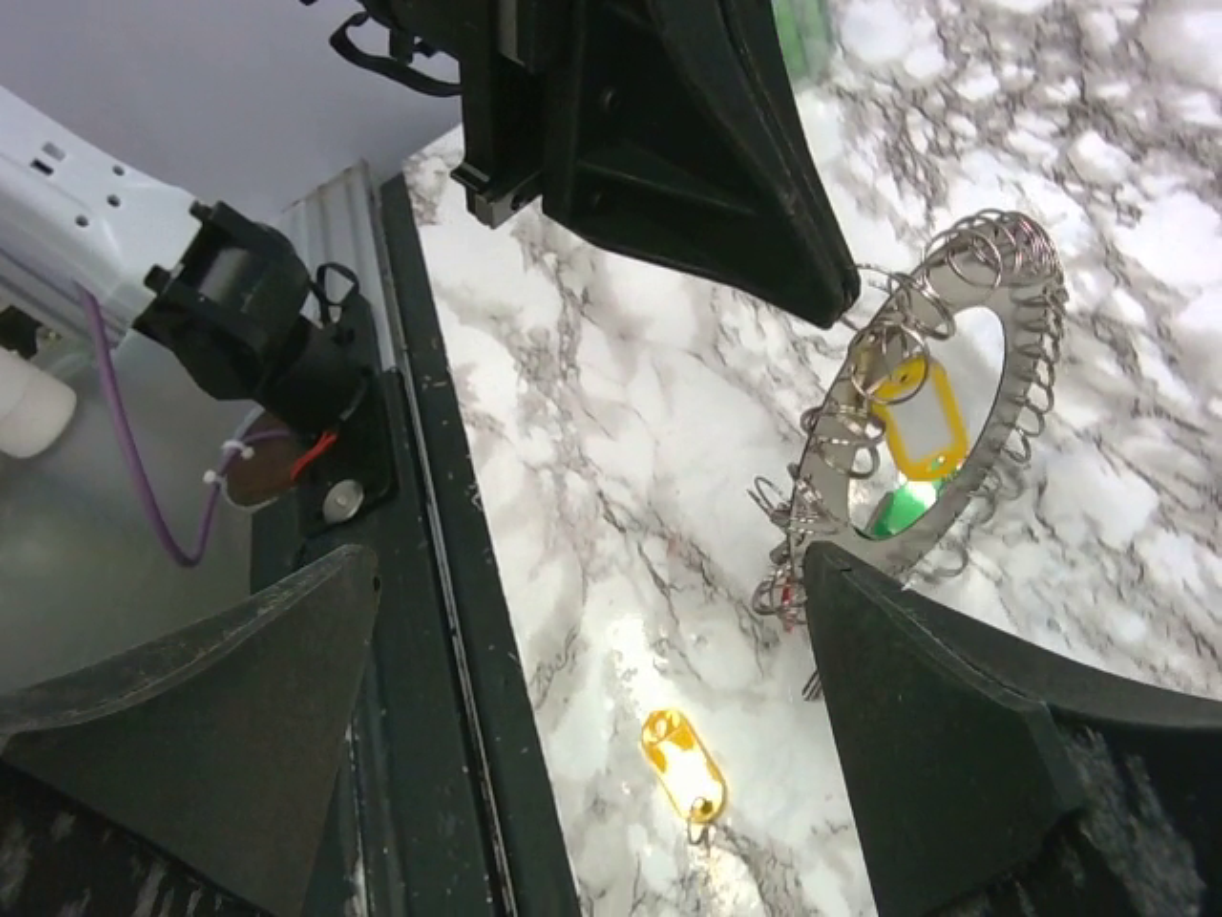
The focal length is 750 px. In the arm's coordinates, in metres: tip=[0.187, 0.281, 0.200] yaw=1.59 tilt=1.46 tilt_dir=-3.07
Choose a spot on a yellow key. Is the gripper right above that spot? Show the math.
Yellow key: pixel (690, 774)
Spot straight below the gripper: (785, 754)
Gap right in the image ≈ -0.040 m
Gap up in the image ≈ -0.004 m
Image right, in the arm's axes = (cos(yaw), sin(yaw)) = (cos(1.59), sin(1.59)) = (-0.019, 1.000)
Image up, in the arm's axes = (-sin(yaw), cos(yaw)) = (-1.000, -0.019)
Move = gap right × image right + gap up × image up = -0.040 × (-0.019, 1.000) + (-0.004) × (-1.000, -0.019) = (0.005, -0.040) m
Target = tip + move = (0.187, 0.281) + (0.005, -0.040) = (0.192, 0.241) m
Length of the move = √(0.005² + (-0.040)²) = 0.040 m
Lined up (within 0.02 m)? 0.040 ≥ 0.02, so no
